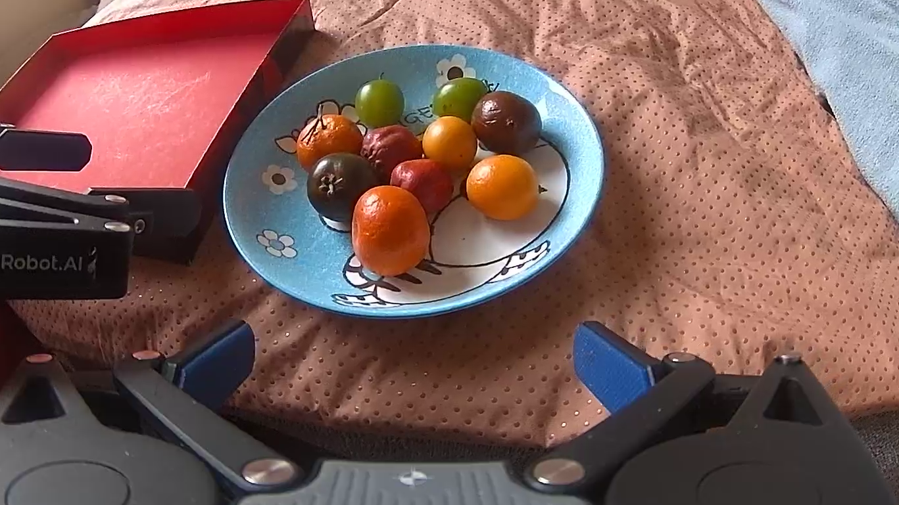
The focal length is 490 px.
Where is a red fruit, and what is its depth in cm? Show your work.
Location: (424, 180)
Edges: (402, 162), (448, 202)
Size in the image = √((448 − 402)² + (202 − 162)²) = 61 px
Real size ≈ 3.0 cm
Depth = focal length × real size / size in the image = 490 × 3.0 / 61 = 24.1 cm
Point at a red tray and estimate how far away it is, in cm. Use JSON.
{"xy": [165, 90], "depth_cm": 35.8}
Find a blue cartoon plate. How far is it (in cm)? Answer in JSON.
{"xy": [479, 257], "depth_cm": 23.4}
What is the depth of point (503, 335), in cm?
20.1
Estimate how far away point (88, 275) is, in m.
0.105
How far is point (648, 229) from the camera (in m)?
0.235
